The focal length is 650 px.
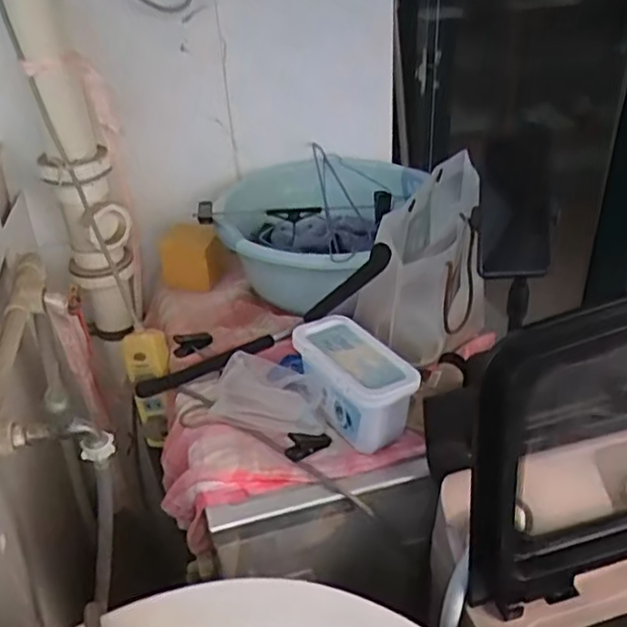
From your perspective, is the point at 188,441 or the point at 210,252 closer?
the point at 188,441

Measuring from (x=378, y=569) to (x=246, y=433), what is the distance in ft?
0.799

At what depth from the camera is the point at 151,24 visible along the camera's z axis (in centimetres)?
100.1

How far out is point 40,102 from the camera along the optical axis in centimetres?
94.9

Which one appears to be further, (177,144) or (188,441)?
(177,144)

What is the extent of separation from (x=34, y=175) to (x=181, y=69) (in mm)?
298

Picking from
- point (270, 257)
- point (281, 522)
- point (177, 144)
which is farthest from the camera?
point (177, 144)

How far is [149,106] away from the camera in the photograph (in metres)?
1.085

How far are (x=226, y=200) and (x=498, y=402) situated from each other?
2.415ft

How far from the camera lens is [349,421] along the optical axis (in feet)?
2.441

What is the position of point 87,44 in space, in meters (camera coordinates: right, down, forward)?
(-0.330, -0.394, 0.948)

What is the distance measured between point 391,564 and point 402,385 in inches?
10.36

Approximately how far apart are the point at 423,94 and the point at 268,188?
55.1 centimetres

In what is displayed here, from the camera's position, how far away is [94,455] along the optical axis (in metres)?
0.716

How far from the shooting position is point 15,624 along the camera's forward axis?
33.35 inches

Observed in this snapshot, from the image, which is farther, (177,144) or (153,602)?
(177,144)

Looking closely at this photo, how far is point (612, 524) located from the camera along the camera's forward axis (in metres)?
0.678

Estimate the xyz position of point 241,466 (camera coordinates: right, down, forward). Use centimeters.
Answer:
(-8.4, 17.6, 75.0)

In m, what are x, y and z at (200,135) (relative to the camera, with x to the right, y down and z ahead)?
(-0.197, -0.310, 1.128)

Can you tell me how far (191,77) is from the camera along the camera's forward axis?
1082 mm

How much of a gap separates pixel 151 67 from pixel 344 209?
39.5 centimetres

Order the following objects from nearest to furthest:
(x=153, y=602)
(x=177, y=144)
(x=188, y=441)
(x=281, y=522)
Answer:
(x=153, y=602)
(x=281, y=522)
(x=188, y=441)
(x=177, y=144)

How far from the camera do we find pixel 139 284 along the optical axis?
1176 mm
